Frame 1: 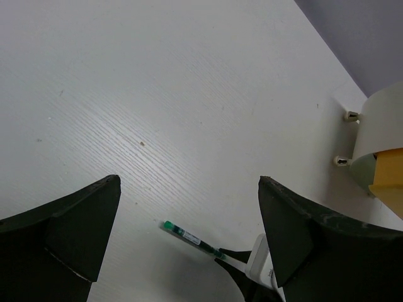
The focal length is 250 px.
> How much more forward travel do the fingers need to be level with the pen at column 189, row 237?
Looks like 4.5 centimeters.
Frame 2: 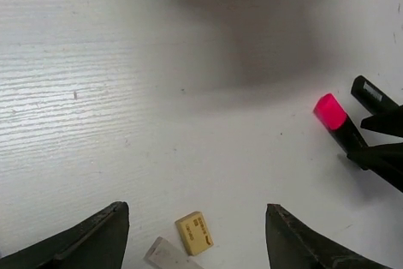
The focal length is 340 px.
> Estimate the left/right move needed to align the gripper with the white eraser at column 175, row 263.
About 2.1 centimeters to the left, I think.
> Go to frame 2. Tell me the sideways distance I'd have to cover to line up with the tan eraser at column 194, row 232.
About 0.6 centimeters to the left, I think.
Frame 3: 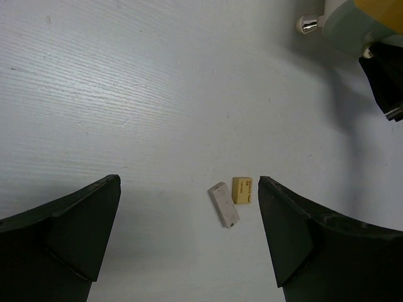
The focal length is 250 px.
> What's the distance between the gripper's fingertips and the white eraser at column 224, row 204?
15.4 centimeters from the fingertips.
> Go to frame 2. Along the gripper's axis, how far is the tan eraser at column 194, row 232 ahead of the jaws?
6.0 centimeters in the pointing direction.
